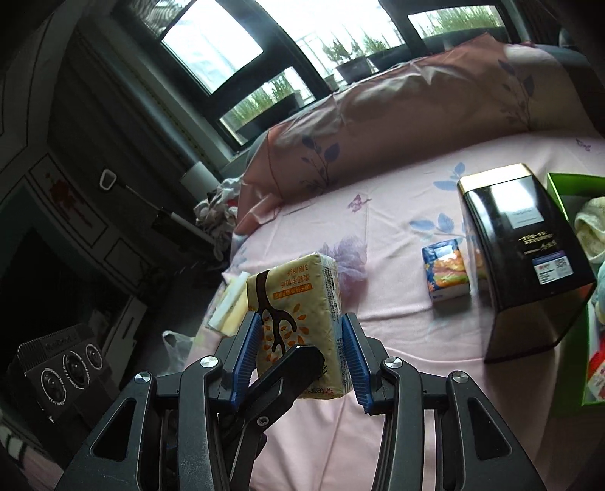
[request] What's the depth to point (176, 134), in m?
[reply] Depth: 1.078 m.
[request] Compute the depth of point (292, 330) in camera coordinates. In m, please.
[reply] The depth is 0.107 m.
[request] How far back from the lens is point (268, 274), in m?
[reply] I'd estimate 0.122 m.
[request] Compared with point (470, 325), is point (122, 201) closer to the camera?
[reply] Nope
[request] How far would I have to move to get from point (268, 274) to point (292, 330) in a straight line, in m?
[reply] They're about 0.032 m apart.
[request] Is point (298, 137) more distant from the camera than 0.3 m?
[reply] Yep
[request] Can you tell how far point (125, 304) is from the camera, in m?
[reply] I'd estimate 1.633 m.
